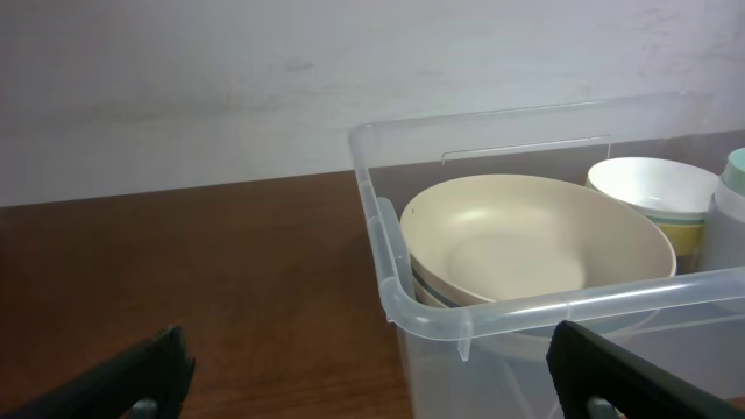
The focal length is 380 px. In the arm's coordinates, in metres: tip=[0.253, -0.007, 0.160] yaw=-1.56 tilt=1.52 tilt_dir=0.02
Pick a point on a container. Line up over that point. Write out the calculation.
Container: at (474, 382)
Where the gripper would land: below the picture
Gap right in the picture ≈ 0.059 m
Gap up in the picture ≈ 0.101 m
Picture right, in the arm's axes = (cos(yaw), sin(yaw)) = (cos(-1.56), sin(-1.56)) = (0.011, -1.000)
Picture up, in the arm's axes = (-sin(yaw), cos(yaw)) = (1.000, 0.011)
Move = gap right * picture right + gap up * picture up = 0.059 * (0.011, -1.000) + 0.101 * (1.000, 0.011) = (0.102, -0.058) m
New position = tip + move = (0.253, -0.007) + (0.102, -0.058) = (0.355, -0.065) m
Length of the move = sqrt(0.102^2 + (-0.058)^2) = 0.117 m
Lined up to begin with (within 0.02 m)? 0.117 >= 0.02, so no
